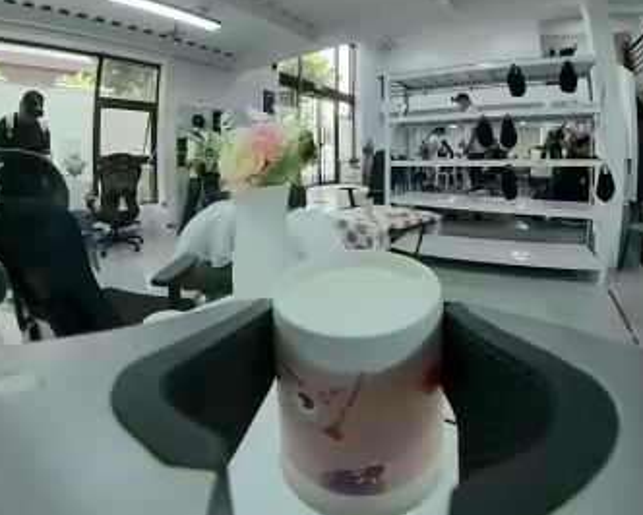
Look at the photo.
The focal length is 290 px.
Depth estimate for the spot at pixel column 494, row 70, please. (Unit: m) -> Approximately 1.90m
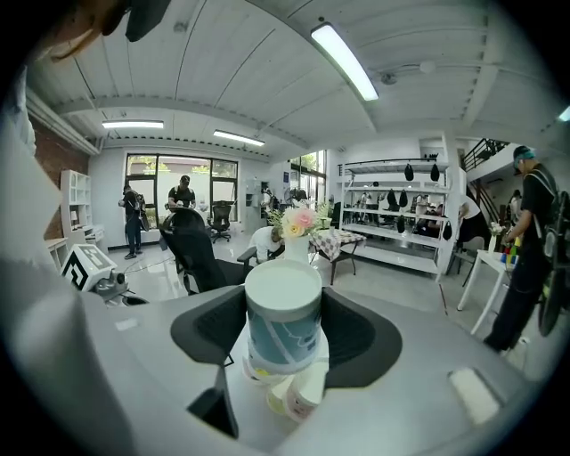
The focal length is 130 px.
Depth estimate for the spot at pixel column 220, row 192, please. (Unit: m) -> Approximately 4.37m
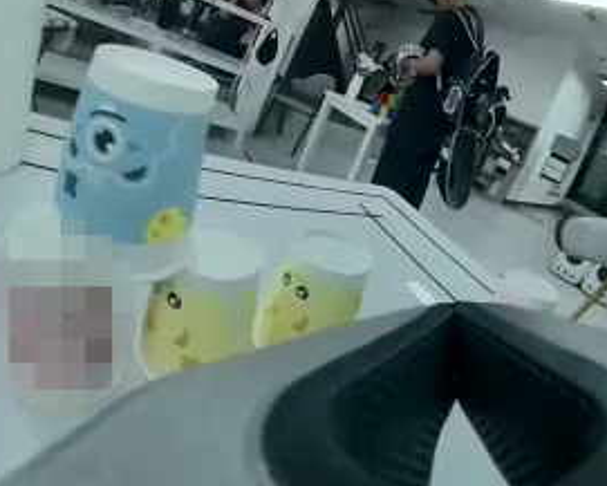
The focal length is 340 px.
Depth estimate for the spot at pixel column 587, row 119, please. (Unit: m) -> Approximately 3.85m
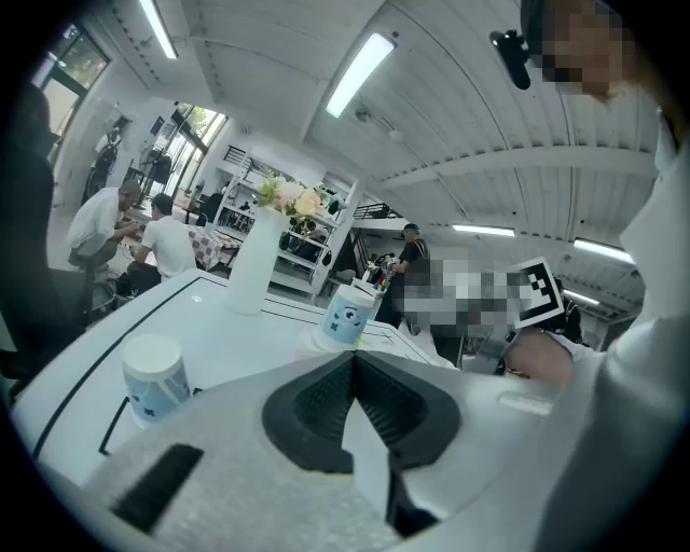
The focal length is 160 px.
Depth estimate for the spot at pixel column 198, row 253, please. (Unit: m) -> Approximately 1.16m
